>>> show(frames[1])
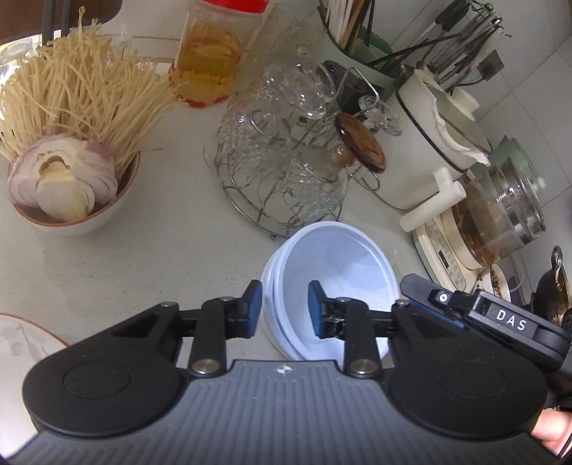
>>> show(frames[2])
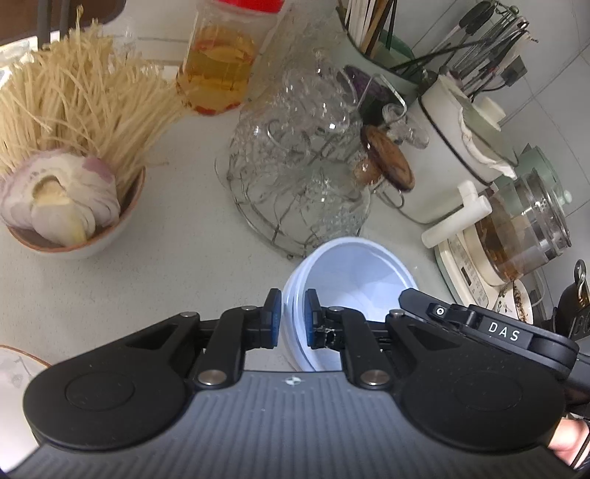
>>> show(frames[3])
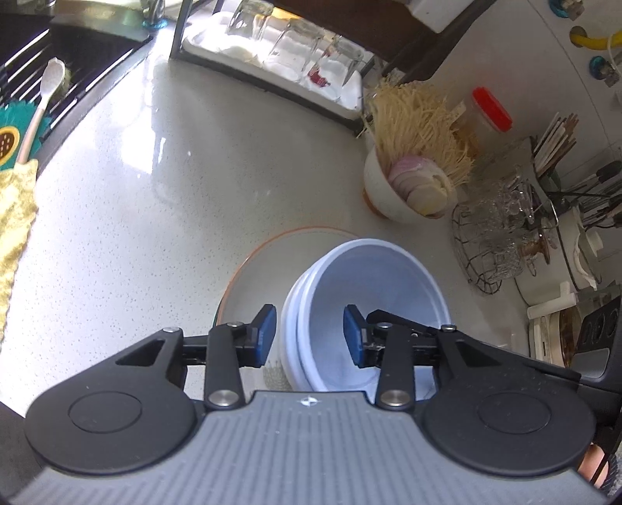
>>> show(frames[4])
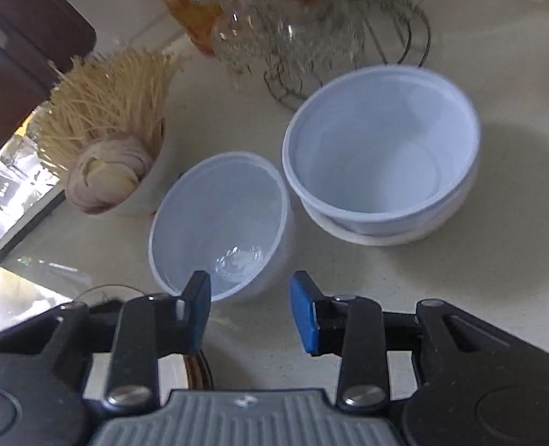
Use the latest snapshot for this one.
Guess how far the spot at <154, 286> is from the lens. Roughly 345 millimeters
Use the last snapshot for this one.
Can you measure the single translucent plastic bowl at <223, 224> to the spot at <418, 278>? Roughly 164 millimeters
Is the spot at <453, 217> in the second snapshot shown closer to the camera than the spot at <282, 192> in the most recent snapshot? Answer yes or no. No
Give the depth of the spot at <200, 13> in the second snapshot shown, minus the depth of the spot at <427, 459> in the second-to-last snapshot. 179 millimeters
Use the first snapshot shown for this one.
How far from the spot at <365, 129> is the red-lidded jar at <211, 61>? Roughly 216 millimeters
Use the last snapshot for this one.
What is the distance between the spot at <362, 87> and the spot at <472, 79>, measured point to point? Roughly 106 millimeters
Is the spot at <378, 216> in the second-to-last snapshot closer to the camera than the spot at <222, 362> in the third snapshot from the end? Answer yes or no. No
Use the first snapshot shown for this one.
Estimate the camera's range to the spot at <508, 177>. Roughly 321 millimeters
